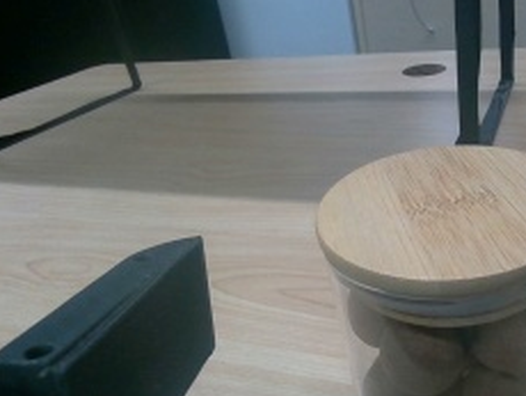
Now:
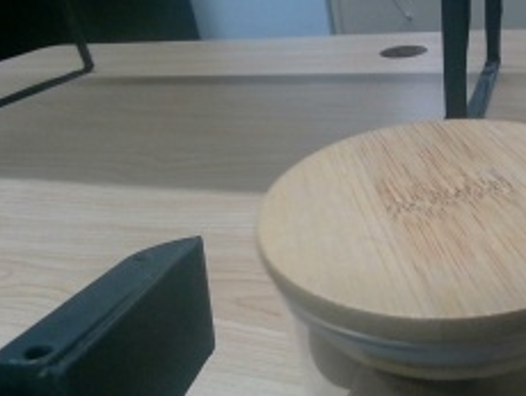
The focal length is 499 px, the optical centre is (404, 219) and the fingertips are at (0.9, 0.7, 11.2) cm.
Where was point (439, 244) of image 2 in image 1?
[441, 235]
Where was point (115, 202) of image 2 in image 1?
[171, 208]
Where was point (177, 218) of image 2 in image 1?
[225, 222]
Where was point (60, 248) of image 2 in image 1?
[128, 247]
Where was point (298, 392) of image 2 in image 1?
[334, 362]
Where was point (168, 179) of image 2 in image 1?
[214, 188]
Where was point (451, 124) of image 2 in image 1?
[456, 149]
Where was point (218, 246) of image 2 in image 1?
[261, 245]
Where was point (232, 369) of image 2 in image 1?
[279, 345]
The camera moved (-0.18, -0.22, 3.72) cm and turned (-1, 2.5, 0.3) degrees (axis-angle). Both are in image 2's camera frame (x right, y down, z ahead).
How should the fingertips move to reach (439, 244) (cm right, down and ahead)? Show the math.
Match in image 1: (441, 235)
Lens distortion: small
Corrected for the turn = (441, 235) rotated by (1, -2.5, -0.3) degrees = (419, 226)
Disparity in x = 419 - 439 = -20 px
Pixels from centre = 419 - 404 = 15 px
Depth = (focal length * move right - pixels from centre * move ahead) / disparity = (499 * (-0.18) - 15 * 3.72) / (-20) = (-89.82 - 55.8) / (-20) = -145.62 / (-20) = 7.3 cm
Right of the camera = (x - centre x) * depth / focal length = (439 - 404) * 7.3 / 499 = 0.5 cm
Down from the camera = (y - centre y) * depth / focal length = (244 - 219) * 7.3 / 499 = 0.4 cm
Offset = (right, down, depth) - fingertips = (0.5, 0.4, 7.3) - (0.9, 0.7, 11.2) = (-0.4, -0.3, -3.9) cm
Would the fingertips close on that exact spot? maybe
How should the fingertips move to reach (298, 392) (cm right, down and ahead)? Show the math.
Match in image 1: (334, 362)
Lens distortion: small
Corrected for the turn = (334, 362) rotated by (1, -2.5, -0.3) degrees = (313, 354)
Disparity in y = 354 - 392 = -38 px
Pixels from centre = 354 - 219 = 135 px
Depth = (focal length * move down - pixels from centre * move ahead) / disparity = (499 * (-0.22) - 135 * 3.72) / (-38) = (-109.78 - 502.2) / (-38) = -611.98 / (-38) = 16.1 cm
Right of the camera = (x - centre x) * depth / focal length = (298 - 404) * 16.1 / 499 = -3.4 cm
Down from the camera = (y - centre y) * depth / focal length = (392 - 219) * 16.1 / 499 = 5.6 cm
Offset = (right, down, depth) - fingertips = (-3.4, 5.6, 16.1) - (0.9, 0.7, 11.2) = (-4.3, 4.9, 4.9) cm
Would the fingertips close on that exact spot? no
